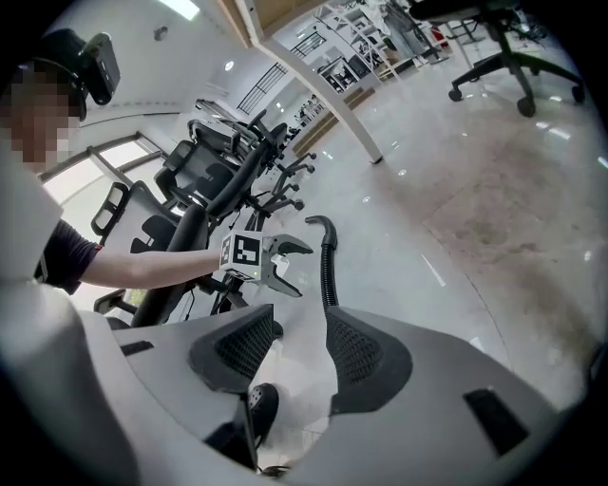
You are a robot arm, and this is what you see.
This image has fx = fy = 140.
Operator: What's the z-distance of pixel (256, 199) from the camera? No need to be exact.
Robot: Depth: 100 cm.
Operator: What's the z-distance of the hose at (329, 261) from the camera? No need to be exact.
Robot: Depth: 44 cm.
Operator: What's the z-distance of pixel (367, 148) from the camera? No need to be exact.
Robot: Depth: 52 cm.
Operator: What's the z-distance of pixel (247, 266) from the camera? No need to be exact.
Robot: Depth: 24 cm.
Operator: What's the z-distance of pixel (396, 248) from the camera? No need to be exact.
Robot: Depth: 31 cm.
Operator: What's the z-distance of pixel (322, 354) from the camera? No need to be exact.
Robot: Depth: 30 cm.
